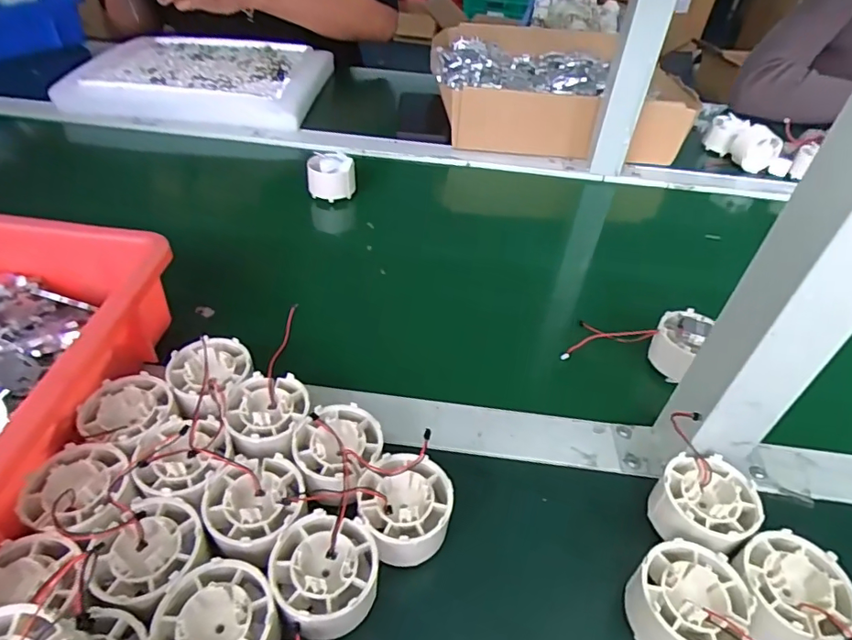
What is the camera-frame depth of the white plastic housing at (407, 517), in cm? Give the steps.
Opposite edges: (405, 452), (405, 567)
True span across the line of sight ≈ 6.4 cm
Apparent span = 567 − 452 = 115 px
Focal length ≈ 520 px
Depth = focal length × true span / apparent span = 520 × 6.4 / 115 = 28.9 cm
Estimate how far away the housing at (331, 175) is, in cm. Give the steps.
Opposite edges: (331, 152), (331, 203)
True span across the line of sight ≈ 5.6 cm
Apparent span = 203 − 152 = 51 px
Depth = focal length × true span / apparent span = 520 × 5.6 / 51 = 57.1 cm
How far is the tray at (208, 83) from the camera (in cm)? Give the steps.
Opposite edges: (62, 78), (316, 98)
True span across the line of sight ≈ 37.5 cm
Apparent span = √((316 − 62)² + (98 − 78)²) = 255 px
Depth = focal length × true span / apparent span = 520 × 37.5 / 255 = 76.5 cm
